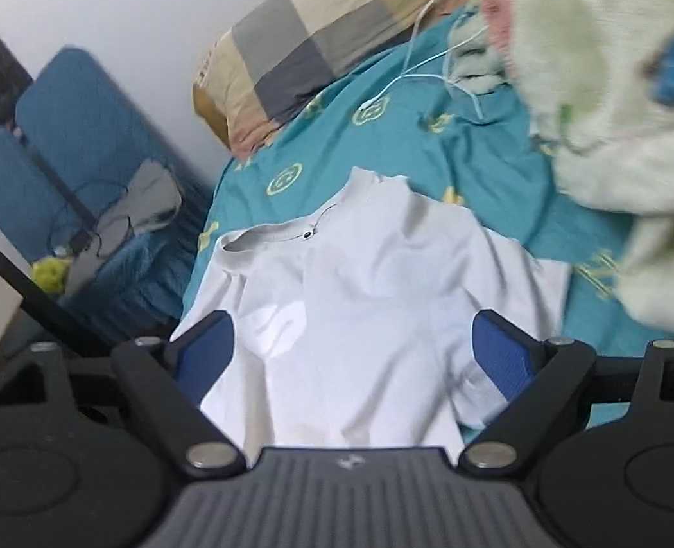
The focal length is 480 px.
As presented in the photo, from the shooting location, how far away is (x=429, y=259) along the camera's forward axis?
44.4cm

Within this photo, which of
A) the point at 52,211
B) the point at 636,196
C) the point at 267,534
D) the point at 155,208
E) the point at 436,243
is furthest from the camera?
the point at 52,211

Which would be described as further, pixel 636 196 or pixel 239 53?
pixel 239 53

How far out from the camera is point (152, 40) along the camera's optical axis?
3.761 feet

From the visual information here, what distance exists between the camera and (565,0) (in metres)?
0.264

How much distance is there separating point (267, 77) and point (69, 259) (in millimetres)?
812

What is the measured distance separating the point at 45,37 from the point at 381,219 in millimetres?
1290

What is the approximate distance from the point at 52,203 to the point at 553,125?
57.53 inches

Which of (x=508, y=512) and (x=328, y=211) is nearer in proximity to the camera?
(x=508, y=512)

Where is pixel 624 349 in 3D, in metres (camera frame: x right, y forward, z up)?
(0.203, 0.295, -0.061)

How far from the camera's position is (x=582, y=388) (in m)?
0.077

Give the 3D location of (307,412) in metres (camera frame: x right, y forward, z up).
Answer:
(-0.025, 0.398, -0.119)

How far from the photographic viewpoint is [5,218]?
1333 mm

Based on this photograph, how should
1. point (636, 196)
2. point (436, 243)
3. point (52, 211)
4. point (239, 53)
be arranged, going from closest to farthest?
1. point (636, 196)
2. point (436, 243)
3. point (239, 53)
4. point (52, 211)

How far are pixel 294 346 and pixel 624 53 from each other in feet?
1.235

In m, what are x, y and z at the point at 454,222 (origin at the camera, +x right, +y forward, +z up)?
(0.116, 0.462, 0.050)

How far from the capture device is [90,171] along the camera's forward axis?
132.6cm

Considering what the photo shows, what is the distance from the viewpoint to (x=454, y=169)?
0.525m

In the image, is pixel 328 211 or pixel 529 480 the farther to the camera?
pixel 328 211

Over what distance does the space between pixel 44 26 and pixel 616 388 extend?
1567 millimetres

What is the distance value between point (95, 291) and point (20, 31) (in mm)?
852

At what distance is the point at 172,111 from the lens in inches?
50.77

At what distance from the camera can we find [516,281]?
0.383 metres
